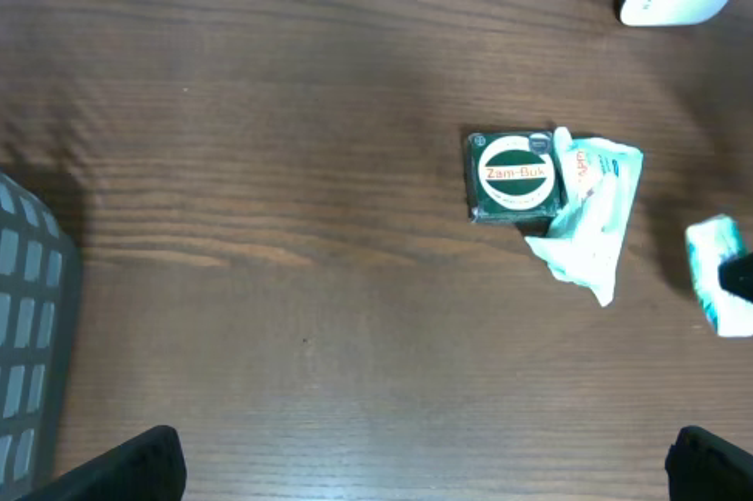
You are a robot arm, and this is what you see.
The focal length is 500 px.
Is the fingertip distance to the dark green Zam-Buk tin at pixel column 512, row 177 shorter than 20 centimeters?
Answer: No
